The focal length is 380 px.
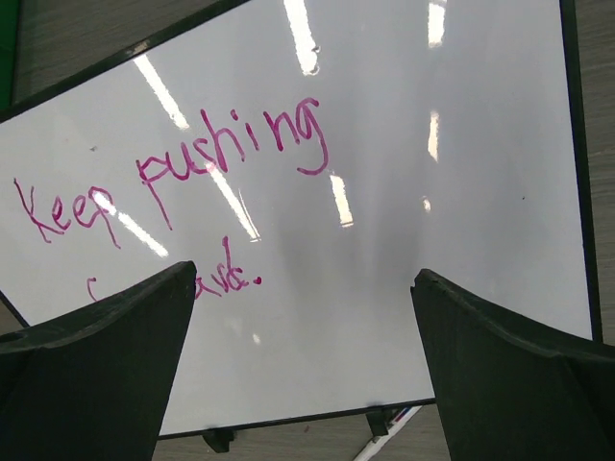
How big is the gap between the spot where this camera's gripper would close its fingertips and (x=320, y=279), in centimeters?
10.2

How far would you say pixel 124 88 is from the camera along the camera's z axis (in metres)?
0.211

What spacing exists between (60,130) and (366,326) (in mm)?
234

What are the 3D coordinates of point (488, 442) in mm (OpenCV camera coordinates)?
(42, 50, 87)

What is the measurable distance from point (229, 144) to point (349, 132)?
0.069m

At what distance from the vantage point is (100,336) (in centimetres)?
8.3

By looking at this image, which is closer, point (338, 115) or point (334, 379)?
point (338, 115)

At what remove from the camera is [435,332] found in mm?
122

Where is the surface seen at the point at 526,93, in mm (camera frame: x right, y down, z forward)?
(106, -67, 181)

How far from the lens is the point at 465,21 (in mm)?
173

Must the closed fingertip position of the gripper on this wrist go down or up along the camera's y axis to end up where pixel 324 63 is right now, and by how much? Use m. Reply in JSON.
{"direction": "up", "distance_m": 0.103}

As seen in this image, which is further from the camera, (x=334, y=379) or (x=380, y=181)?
(x=334, y=379)

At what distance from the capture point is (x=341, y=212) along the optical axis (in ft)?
0.739

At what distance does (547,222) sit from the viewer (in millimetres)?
208

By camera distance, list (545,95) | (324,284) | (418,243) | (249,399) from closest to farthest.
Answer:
(545,95) < (418,243) < (324,284) < (249,399)

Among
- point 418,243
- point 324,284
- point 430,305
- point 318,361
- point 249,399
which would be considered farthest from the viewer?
point 249,399

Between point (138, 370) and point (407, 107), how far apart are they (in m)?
0.168

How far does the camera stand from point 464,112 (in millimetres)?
190

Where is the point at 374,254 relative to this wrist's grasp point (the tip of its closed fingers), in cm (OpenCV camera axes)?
(4.3, -0.3, 8.5)

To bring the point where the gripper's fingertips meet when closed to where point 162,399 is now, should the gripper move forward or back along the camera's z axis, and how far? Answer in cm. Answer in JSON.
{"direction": "back", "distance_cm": 3.1}

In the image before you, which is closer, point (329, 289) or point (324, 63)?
point (324, 63)

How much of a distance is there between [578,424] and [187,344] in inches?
10.98

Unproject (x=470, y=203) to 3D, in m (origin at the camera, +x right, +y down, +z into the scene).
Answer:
(0.090, -0.015, 0.210)

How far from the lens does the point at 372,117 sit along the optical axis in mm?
198

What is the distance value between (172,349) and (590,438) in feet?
0.369

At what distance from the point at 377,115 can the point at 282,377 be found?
8.30 inches

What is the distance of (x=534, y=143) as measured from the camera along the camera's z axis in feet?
0.626
